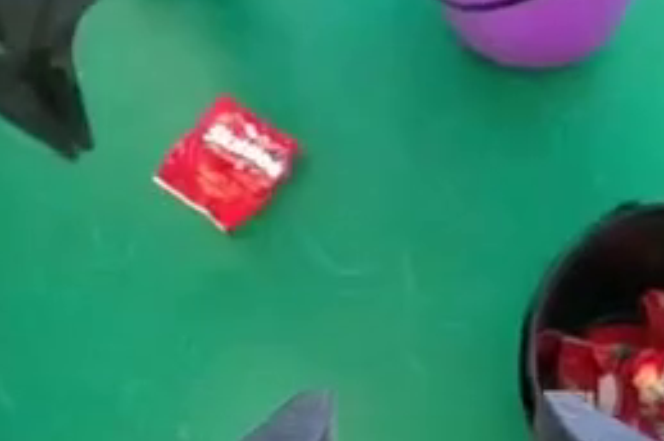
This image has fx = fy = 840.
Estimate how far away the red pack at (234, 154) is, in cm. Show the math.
Physical span ≈ 7.1 cm
Edges: (197, 208), (260, 118)
Apparent span = √((260 − 197)² + (208 − 118)²) = 110 px
Distance = focal length × physical span / apparent span = 840 × 7.1 / 110 = 54.2 cm
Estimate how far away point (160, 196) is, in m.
0.537
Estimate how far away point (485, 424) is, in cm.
47.1
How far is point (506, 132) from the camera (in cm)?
52.4
